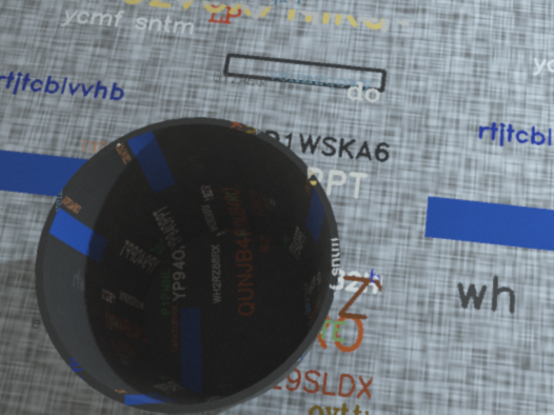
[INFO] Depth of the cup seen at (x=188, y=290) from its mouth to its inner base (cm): 9 centimetres
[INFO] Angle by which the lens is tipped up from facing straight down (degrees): 18°
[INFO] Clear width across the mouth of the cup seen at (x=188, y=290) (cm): 9 centimetres
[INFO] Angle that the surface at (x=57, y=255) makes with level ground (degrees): 85°
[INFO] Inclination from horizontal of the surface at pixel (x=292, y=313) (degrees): 0°
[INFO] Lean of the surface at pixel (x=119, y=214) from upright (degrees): 7°
